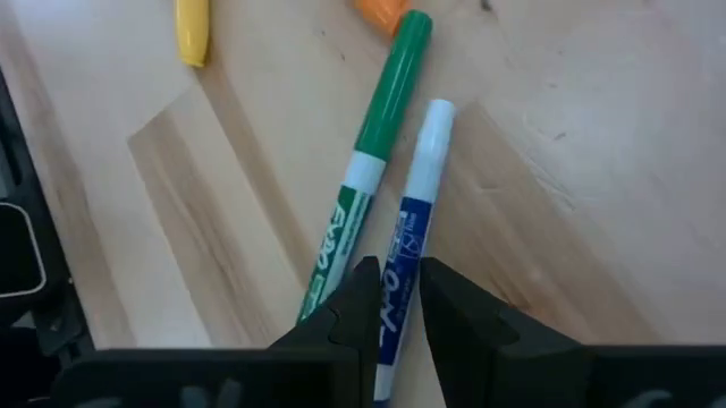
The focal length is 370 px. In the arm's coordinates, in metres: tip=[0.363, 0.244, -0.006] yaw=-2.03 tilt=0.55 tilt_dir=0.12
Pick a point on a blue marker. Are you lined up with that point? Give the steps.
Blue marker: at (399, 277)
Spot straight below the gripper: (399, 268)
Gap right in the image: about 0.001 m
Gap up in the image: about -0.003 m
Image right, in the arm's axes = (cos(yaw), sin(yaw)) = (cos(-2.03), sin(-2.03)) = (-0.443, -0.896)
Image up, in the arm's axes = (-sin(yaw), cos(yaw)) = (0.896, -0.443)
Move = gap right * image right + gap up * image up = 0.001 * (-0.443, -0.896) + (-0.003) * (0.896, -0.443) = (-0.003, 0.000) m
Goal = tip + move = (0.363, 0.244) + (-0.003, 0.000) = (0.360, 0.244) m
Length of the move = sqrt((-0.003)^2 + 0.000^2) = 0.003 m
Lined up (within 0.02 m)? 0.003 < 0.02, so yes
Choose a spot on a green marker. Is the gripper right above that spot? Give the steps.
Green marker: at (397, 83)
Spot straight below the gripper: (399, 268)
Gap right in the image: about 0.001 m
Gap up in the image: about 0.055 m
Image right, in the arm's axes = (cos(yaw), sin(yaw)) = (cos(-2.03), sin(-2.03)) = (-0.443, -0.896)
Image up, in the arm's axes = (-sin(yaw), cos(yaw)) = (0.896, -0.443)
Move = gap right * image right + gap up * image up = 0.001 * (-0.443, -0.896) + 0.055 * (0.896, -0.443) = (0.049, -0.025) m
Goal = tip + move = (0.363, 0.244) + (0.049, -0.025) = (0.412, 0.219) m
Length of the move = sqrt(0.049^2 + (-0.025)^2) = 0.055 m
Lined up (within 0.02 m)? 0.055 >= 0.02, so no
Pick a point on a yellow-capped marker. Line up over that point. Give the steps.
Yellow-capped marker: at (195, 18)
Spot straight below the gripper: (399, 268)
Gap right in the image: about -0.078 m
Gap up in the image: about 0.093 m
Image right, in the arm's axes = (cos(yaw), sin(yaw)) = (cos(-2.03), sin(-2.03)) = (-0.443, -0.896)
Image up, in the arm's axes = (-sin(yaw), cos(yaw)) = (0.896, -0.443)
Move = gap right * image right + gap up * image up = -0.078 * (-0.443, -0.896) + 0.093 * (0.896, -0.443) = (0.118, 0.029) m
Goal = tip + move = (0.363, 0.244) + (0.118, 0.029) = (0.481, 0.273) m
Length of the move = sqrt(0.118^2 + 0.029^2) = 0.122 m
Lined up before moving (within 0.02 m)? 0.122 >= 0.02, so no
